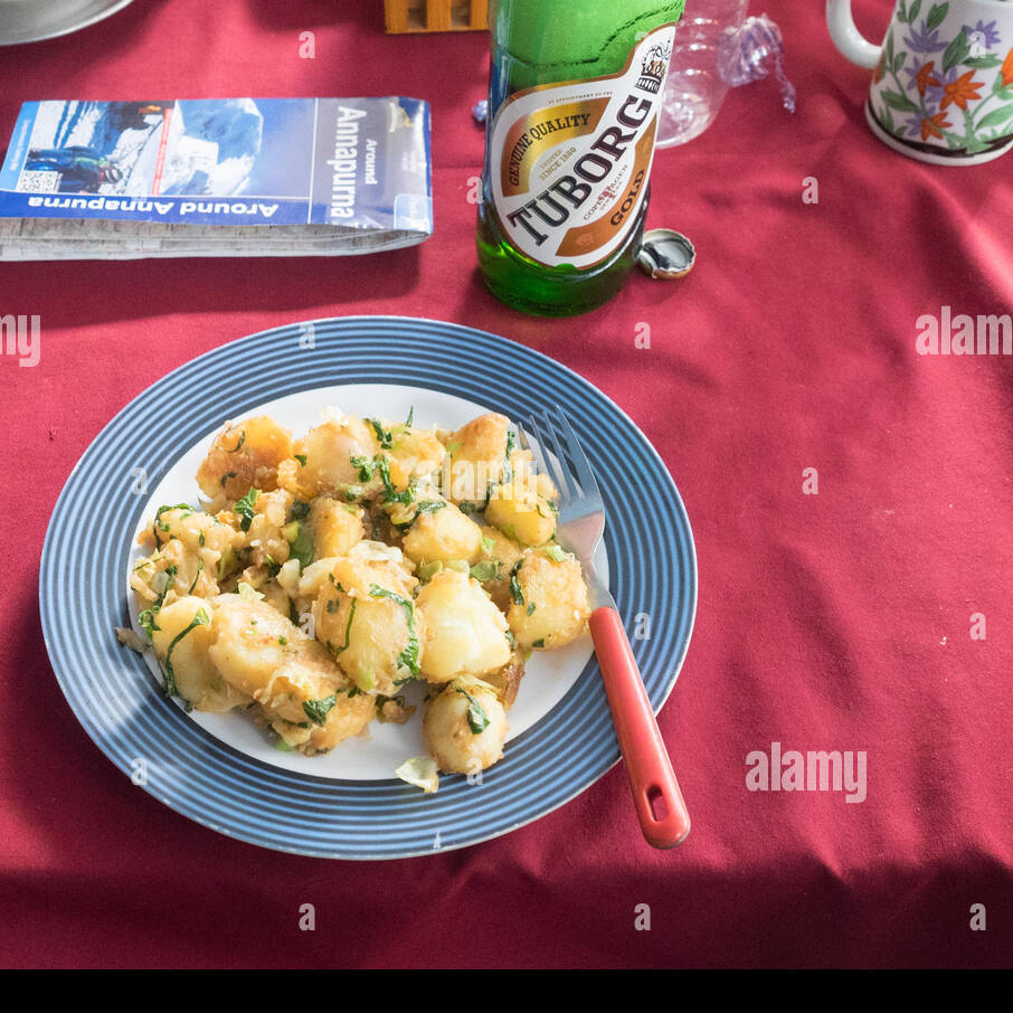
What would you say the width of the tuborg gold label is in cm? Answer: 6.6 cm
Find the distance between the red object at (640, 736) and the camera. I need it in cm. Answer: 45.6 cm
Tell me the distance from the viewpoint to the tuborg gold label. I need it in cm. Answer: 53.6 cm
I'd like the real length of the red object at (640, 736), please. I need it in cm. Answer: 8.4 cm
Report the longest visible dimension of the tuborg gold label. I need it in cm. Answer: 10.9 cm
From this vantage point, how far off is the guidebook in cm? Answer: 63.3 cm
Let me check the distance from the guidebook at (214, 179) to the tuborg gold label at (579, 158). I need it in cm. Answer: 19.1 cm
